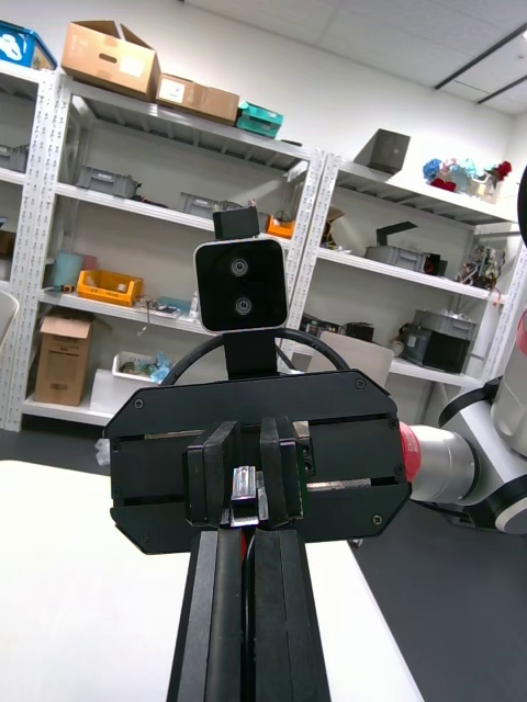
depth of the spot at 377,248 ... 2776 millimetres
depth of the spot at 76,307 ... 2351 millimetres
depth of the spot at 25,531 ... 668 millimetres
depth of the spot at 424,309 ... 3057 millimetres
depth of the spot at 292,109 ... 2703 millimetres
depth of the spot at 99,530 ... 714 millimetres
